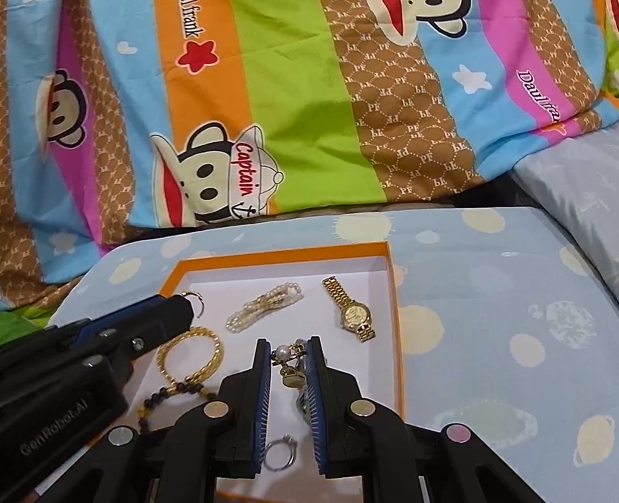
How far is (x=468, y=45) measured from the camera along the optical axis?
38.6cm

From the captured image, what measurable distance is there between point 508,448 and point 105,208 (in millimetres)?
660

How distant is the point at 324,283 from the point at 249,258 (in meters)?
0.07

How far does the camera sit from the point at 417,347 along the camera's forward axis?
0.20 metres

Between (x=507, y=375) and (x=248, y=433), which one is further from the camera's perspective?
(x=507, y=375)

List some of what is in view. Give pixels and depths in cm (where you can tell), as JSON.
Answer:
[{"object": "gold watch", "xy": [350, 309], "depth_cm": 23.3}, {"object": "silver ring", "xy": [279, 453]}, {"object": "pearl-and-gold earring", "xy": [287, 367]}, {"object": "pale blue spotted sheet", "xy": [539, 362], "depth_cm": 16.4}, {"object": "pearl bracelet", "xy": [264, 305]}, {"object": "dark beaded bracelet", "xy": [167, 393]}]

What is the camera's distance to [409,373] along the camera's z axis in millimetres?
190

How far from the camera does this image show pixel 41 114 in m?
0.38

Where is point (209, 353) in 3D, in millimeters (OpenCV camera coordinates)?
(-81, 82, 234)

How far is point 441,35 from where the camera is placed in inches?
15.28

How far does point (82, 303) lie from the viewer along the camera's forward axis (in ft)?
1.09

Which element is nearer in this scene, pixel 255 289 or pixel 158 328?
pixel 158 328

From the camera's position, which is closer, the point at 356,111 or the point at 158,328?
the point at 158,328

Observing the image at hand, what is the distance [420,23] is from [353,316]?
0.48 m

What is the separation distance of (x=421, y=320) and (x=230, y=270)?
0.18 meters

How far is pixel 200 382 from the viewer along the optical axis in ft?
0.69

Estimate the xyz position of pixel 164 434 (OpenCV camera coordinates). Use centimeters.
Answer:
(-3.8, 4.8, 6.5)

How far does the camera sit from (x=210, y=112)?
0.43m
